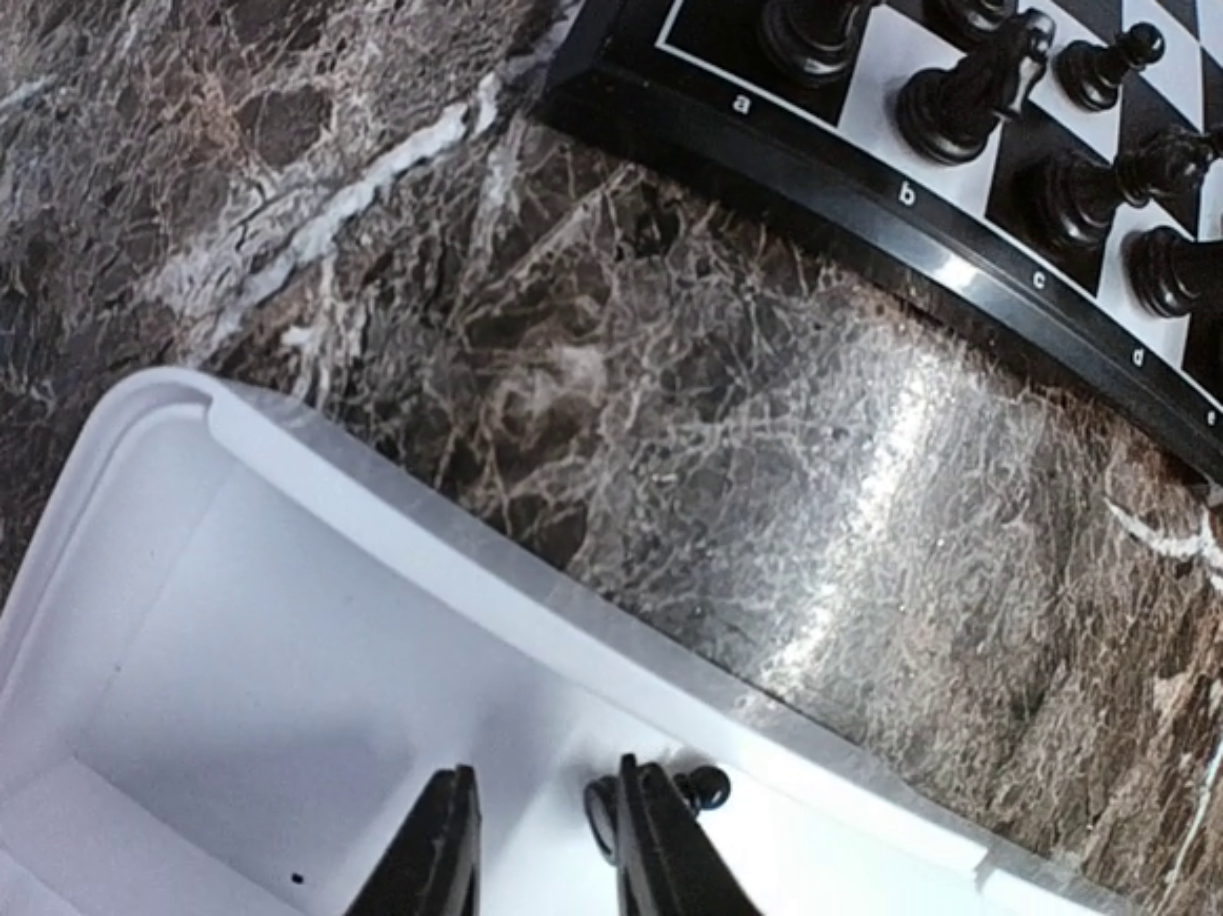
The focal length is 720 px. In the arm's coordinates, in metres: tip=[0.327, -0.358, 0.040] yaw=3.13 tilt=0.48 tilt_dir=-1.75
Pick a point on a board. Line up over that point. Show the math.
Board: at (664, 78)
Spot straight below the gripper: (538, 743)
Gap right in the picture ≈ 0.021 m
Gap up in the picture ≈ 0.106 m
Picture right, in the arm's axes = (cos(yaw), sin(yaw)) = (cos(3.13), sin(3.13)) = (-1.000, 0.012)
Picture up, in the arm's axes = (-sin(yaw), cos(yaw)) = (-0.012, -1.000)
Move = gap right × picture right + gap up × picture up = 0.021 × (-1.000, 0.012) + 0.106 × (-0.012, -1.000) = (-0.022, -0.106) m
Goal = tip + move = (0.327, -0.358) + (-0.022, -0.106) = (0.305, -0.464) m
Distance to move = √((-0.022)² + (-0.106)²) = 0.108 m
Lined up before the move (within 0.02 m)? 0.108 ≥ 0.02, so no
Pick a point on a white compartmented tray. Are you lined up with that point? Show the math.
White compartmented tray: at (257, 632)
Spot straight below the gripper: (538, 743)
Gap right in the picture ≈ -0.046 m
Gap up in the picture ≈ 0.019 m
Picture right, in the arm's axes = (cos(yaw), sin(yaw)) = (cos(3.13), sin(3.13)) = (-1.000, 0.012)
Picture up, in the arm's axes = (-sin(yaw), cos(yaw)) = (-0.012, -1.000)
Move = gap right × picture right + gap up × picture up = -0.046 × (-1.000, 0.012) + 0.019 × (-0.012, -1.000) = (0.046, -0.020) m
Goal = tip + move = (0.327, -0.358) + (0.046, -0.020) = (0.373, -0.378) m
Distance to move = √(0.046² + (-0.020)²) = 0.050 m
Lined up (within 0.02 m)? 0.050 ≥ 0.02, so no
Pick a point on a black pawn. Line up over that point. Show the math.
Black pawn: at (1089, 72)
Spot straight below the gripper: (538, 743)
Gap right in the picture ≈ 0.114 m
Gap up in the picture ≈ 0.120 m
Picture right, in the arm's axes = (cos(yaw), sin(yaw)) = (cos(3.13), sin(3.13)) = (-1.000, 0.012)
Picture up, in the arm's axes = (-sin(yaw), cos(yaw)) = (-0.012, -1.000)
Move = gap right × picture right + gap up × picture up = 0.114 × (-1.000, 0.012) + 0.120 × (-0.012, -1.000) = (-0.115, -0.119) m
Goal = tip + move = (0.327, -0.358) + (-0.115, -0.119) = (0.212, -0.477) m
Distance to move = √((-0.115)² + (-0.119)²) = 0.165 m
Lined up before the move (within 0.02 m)? 0.165 ≥ 0.02, so no
